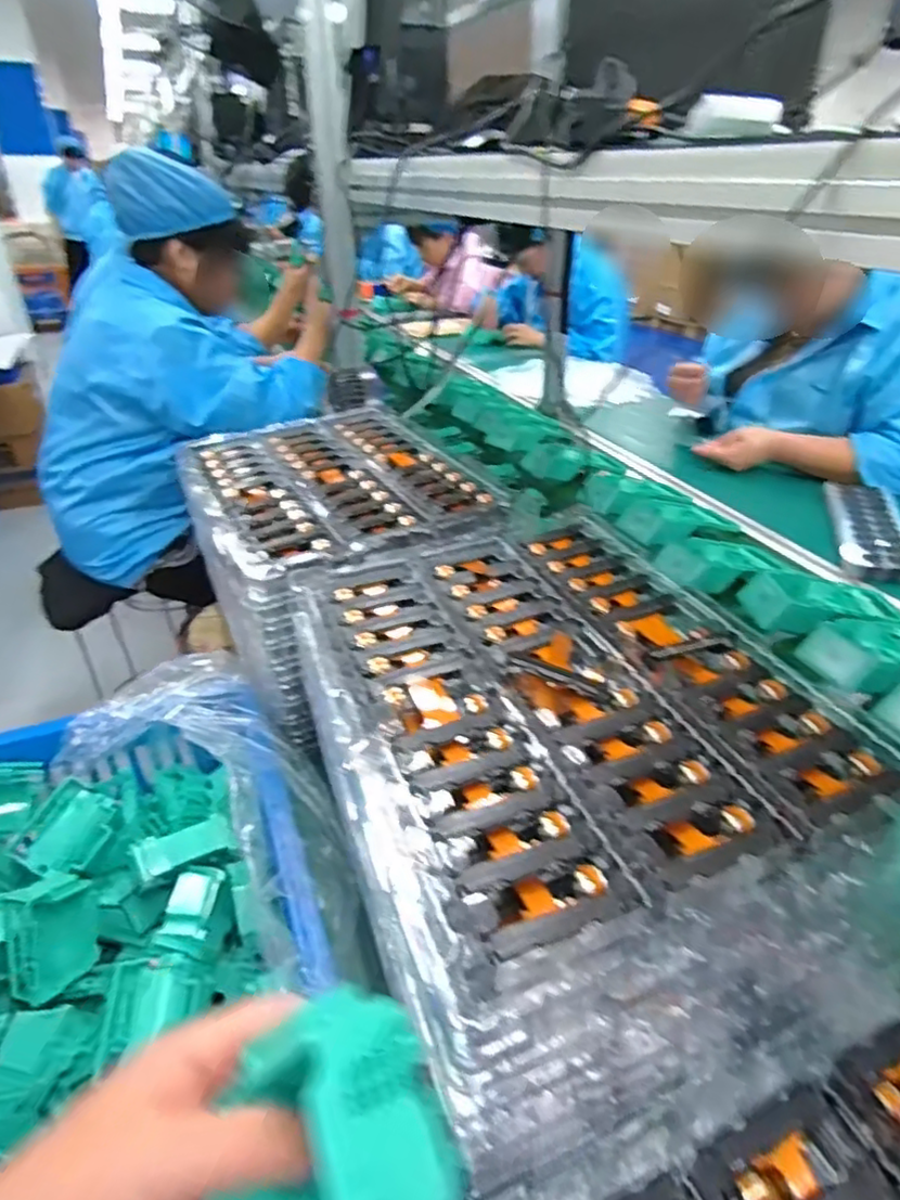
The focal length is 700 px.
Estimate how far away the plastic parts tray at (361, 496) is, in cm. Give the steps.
Edge pixels: (213, 544), (481, 477)
True size ≈ 29.3 cm
Apparent size = sqrt((481 - 213)^2 + (544 - 477)^2) = 276 px
Depth = focal length * true size / apparent size = 700 * 29.3 / 276 = 74.3 cm
